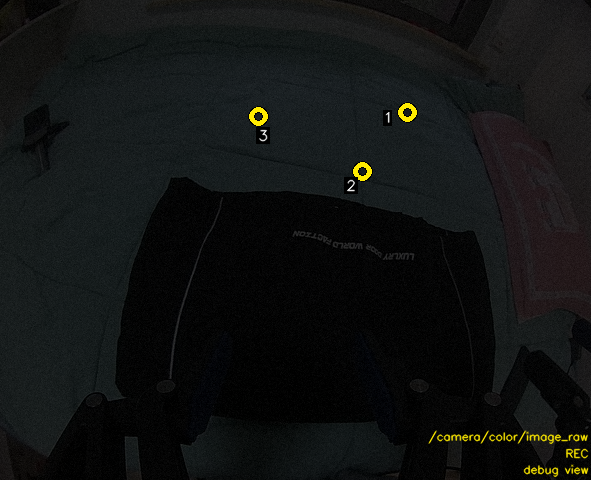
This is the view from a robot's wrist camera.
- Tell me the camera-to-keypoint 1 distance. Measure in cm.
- Approximately 66.6 cm
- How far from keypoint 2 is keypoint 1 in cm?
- Approximately 35.5 cm
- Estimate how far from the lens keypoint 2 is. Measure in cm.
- Approximately 50.3 cm
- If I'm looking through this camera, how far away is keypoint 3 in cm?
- Approximately 53.6 cm
